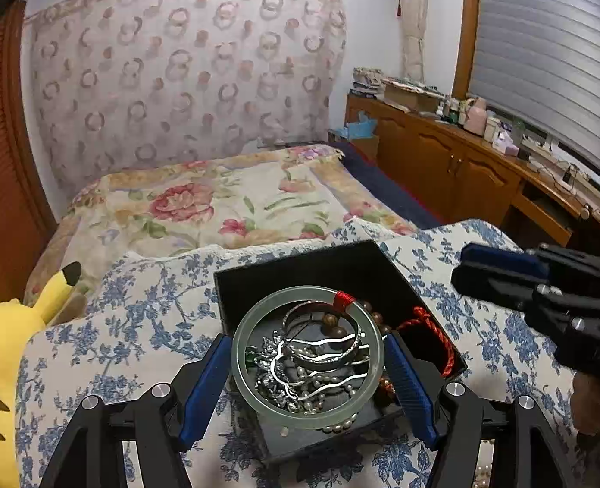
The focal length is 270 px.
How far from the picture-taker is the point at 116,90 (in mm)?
1223

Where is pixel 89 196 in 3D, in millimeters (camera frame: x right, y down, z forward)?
(-900, -226, 857)

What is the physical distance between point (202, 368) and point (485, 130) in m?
1.736

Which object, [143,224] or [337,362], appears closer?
[337,362]

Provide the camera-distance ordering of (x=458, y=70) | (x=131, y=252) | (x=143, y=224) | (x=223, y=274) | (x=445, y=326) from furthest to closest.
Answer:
(x=458, y=70), (x=143, y=224), (x=131, y=252), (x=445, y=326), (x=223, y=274)

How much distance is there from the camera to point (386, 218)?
84.4cm

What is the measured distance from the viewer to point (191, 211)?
86.0cm

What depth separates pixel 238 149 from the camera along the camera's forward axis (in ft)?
6.229

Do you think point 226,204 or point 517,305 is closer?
point 517,305

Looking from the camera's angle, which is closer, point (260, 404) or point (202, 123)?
point (260, 404)

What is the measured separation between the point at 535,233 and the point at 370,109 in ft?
4.591

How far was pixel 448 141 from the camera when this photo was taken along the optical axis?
1.236 m

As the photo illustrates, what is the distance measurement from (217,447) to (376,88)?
84.38 inches

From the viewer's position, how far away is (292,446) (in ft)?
0.432

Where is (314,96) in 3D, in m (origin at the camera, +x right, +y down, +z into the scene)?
(0.105, -1.142, 1.828)

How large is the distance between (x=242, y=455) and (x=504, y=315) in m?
0.284

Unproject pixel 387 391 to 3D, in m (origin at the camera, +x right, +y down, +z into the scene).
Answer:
(0.060, 0.100, 0.153)

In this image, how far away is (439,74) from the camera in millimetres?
1483

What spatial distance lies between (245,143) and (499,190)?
171.1 centimetres

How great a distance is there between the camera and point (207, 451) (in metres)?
0.126

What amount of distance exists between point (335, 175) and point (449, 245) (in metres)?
0.848

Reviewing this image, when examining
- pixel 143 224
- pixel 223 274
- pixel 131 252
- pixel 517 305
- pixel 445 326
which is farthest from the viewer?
pixel 143 224

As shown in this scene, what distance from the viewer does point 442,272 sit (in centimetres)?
26.7
